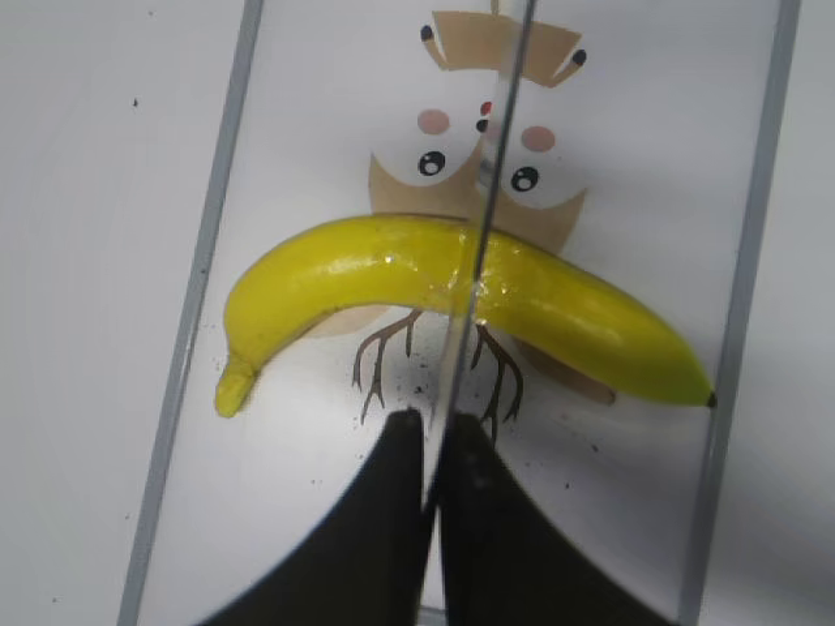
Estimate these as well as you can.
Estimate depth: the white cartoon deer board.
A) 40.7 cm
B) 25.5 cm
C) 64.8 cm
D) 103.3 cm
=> B
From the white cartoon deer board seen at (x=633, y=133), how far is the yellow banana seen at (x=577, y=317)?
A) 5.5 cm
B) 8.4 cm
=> B
